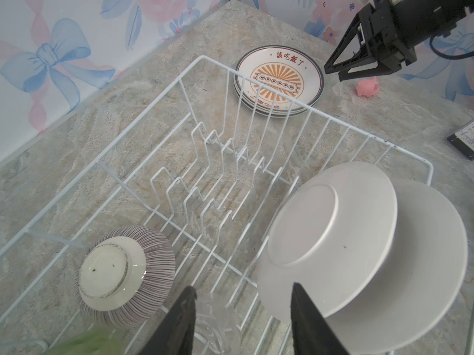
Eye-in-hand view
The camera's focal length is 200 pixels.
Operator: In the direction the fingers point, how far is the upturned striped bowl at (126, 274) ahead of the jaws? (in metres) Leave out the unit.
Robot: 0.087
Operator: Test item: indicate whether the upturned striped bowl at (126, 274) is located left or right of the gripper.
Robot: left
